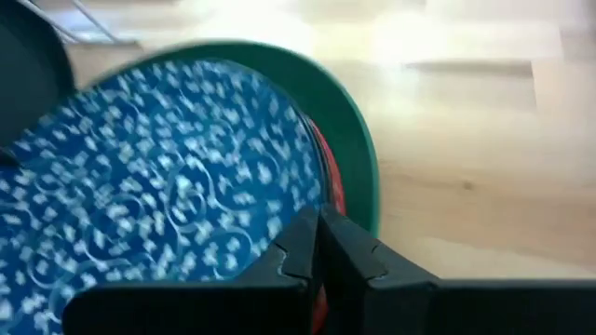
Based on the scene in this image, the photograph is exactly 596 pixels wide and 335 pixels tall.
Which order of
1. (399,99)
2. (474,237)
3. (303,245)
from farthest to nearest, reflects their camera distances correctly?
(399,99)
(474,237)
(303,245)

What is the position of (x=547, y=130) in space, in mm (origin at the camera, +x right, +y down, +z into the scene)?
(137, -19, 163)

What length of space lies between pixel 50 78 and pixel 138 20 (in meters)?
0.14

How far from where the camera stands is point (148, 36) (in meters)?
0.33

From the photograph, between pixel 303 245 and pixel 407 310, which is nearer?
pixel 407 310

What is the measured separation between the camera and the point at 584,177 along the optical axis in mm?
146

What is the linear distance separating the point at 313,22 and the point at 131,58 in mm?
192

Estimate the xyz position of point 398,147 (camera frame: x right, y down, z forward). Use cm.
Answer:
(6.1, -1.0, 18.0)

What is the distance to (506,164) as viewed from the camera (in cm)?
15.9

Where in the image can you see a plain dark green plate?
[358, 140]

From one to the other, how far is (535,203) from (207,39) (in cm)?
29.1

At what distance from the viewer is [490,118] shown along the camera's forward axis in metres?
0.17

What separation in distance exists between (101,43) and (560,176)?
43.1 cm

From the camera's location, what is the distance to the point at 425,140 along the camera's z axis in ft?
0.58

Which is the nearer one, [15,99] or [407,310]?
[407,310]

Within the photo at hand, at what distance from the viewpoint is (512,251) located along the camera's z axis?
0.448 feet

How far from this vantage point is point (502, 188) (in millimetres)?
153

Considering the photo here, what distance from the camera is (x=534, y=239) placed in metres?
0.14
